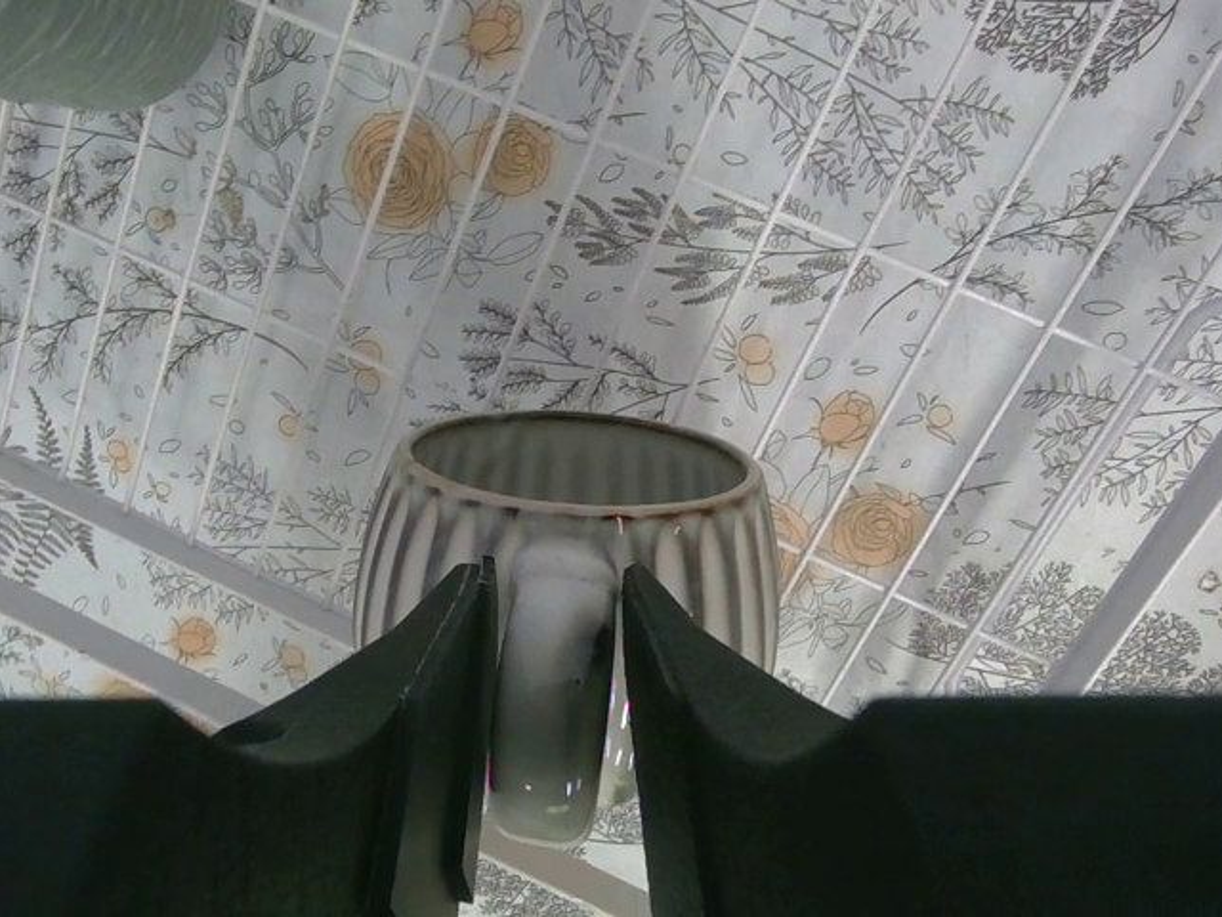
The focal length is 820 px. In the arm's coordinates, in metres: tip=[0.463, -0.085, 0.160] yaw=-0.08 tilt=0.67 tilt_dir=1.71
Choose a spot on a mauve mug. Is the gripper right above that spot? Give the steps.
Mauve mug: at (499, 505)
Spot straight below the gripper: (555, 570)
Error right in the image ≈ -0.012 m
Error up in the image ≈ 0.010 m
Image right, in the arm's axes = (cos(yaw), sin(yaw)) = (cos(-0.08), sin(-0.08)) = (0.997, -0.080)
Image up, in the arm's axes = (-sin(yaw), cos(yaw)) = (0.080, 0.997)
Move = error right × image right + error up × image up = -0.012 × (0.997, -0.080) + 0.010 × (0.080, 0.997) = (-0.011, 0.011) m
Target = tip + move = (0.463, -0.085) + (-0.011, 0.011) = (0.452, -0.074) m
Length of the move = √((-0.011)² + 0.011²) = 0.016 m
Lined up (within 0.02 m)? 0.016 < 0.02, so yes
